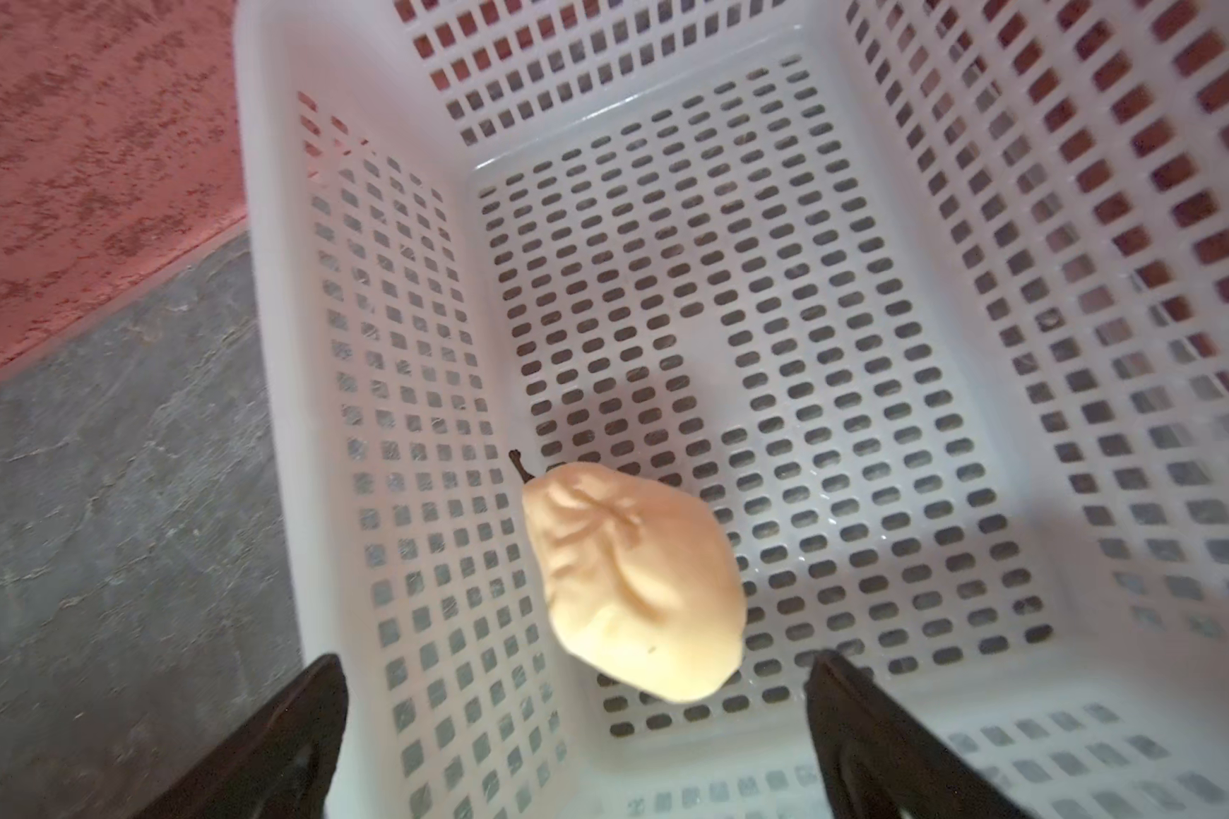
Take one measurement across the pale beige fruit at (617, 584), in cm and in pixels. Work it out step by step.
Real span ~ 6.4 cm
Edges: (546, 604), (733, 554)
Span in pixels = sqrt((733 - 546)**2 + (604 - 554)**2) = 194 px
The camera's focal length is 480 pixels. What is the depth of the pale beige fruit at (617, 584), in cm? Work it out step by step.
Depth = focal length * real span / span in pixels = 480 * 6.4 / 194 = 15.8 cm
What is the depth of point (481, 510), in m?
0.194
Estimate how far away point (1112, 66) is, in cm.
13.1
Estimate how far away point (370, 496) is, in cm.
14.6
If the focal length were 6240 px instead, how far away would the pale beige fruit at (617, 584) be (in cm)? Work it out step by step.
Depth = focal length * real span / span in pixels = 6240 * 6.4 / 194 = 205.9 cm
